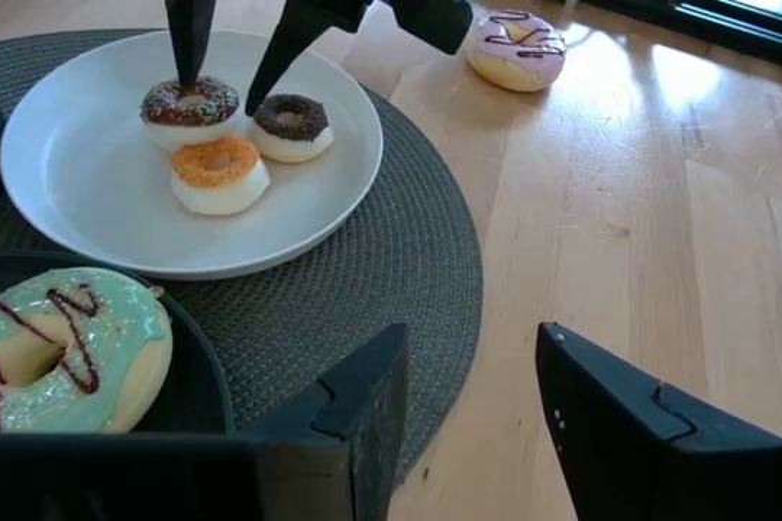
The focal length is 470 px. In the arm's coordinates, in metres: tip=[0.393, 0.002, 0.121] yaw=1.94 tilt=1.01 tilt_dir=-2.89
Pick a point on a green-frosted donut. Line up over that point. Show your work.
Green-frosted donut: at (36, 355)
Where the gripper would land: (403, 471)
Offset right in the image ≈ -0.146 m
Offset up in the image ≈ 0.028 m
Image right, in the arm's axes = (cos(yaw), sin(yaw)) = (cos(1.94), sin(1.94)) = (-0.361, 0.933)
Image up, in the arm's axes = (-sin(yaw), cos(yaw)) = (-0.933, -0.361)
Move = offset right * image right + offset up * image up = -0.146 * (-0.361, 0.933) + 0.028 * (-0.933, -0.361) = (0.027, -0.146) m
New position = tip + move = (0.393, 0.002) + (0.027, -0.146) = (0.420, -0.144) m
Distance to move = sqrt(0.027^2 + (-0.146)^2) = 0.148 m
Lined up to begin with (within 0.02 m)? 0.148 >= 0.02, so no
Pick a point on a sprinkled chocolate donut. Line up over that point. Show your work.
Sprinkled chocolate donut: at (188, 104)
Where the gripper would land: (403, 471)
Offset right in the image ≈ -0.130 m
Offset up in the image ≈ 0.170 m
Image right, in the arm's axes = (cos(yaw), sin(yaw)) = (cos(1.94), sin(1.94)) = (-0.361, 0.933)
Image up, in the arm's axes = (-sin(yaw), cos(yaw)) = (-0.933, -0.361)
Move = offset right * image right + offset up * image up = -0.130 * (-0.361, 0.933) + 0.170 * (-0.933, -0.361) = (-0.112, -0.183) m
New position = tip + move = (0.393, 0.002) + (-0.112, -0.183) = (0.281, -0.181) m
Distance to move = sqrt((-0.112)^2 + (-0.183)^2) = 0.215 m
Lined up to begin with (within 0.02 m)? 0.215 >= 0.02, so no
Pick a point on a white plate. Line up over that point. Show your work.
White plate: at (65, 217)
Where the gripper would land: (403, 471)
Offset right in the image ≈ -0.175 m
Offset up in the image ≈ 0.105 m
Image right, in the arm's axes = (cos(yaw), sin(yaw)) = (cos(1.94), sin(1.94)) = (-0.361, 0.933)
Image up, in the arm's axes = (-sin(yaw), cos(yaw)) = (-0.933, -0.361)
Move = offset right * image right + offset up * image up = -0.175 * (-0.361, 0.933) + 0.105 * (-0.933, -0.361) = (-0.035, -0.201) m
New position = tip + move = (0.393, 0.002) + (-0.035, -0.201) = (0.358, -0.199) m
Distance to move = sqrt((-0.035)^2 + (-0.201)^2) = 0.204 m
Lined up to begin with (within 0.02 m)? 0.204 >= 0.02, so no
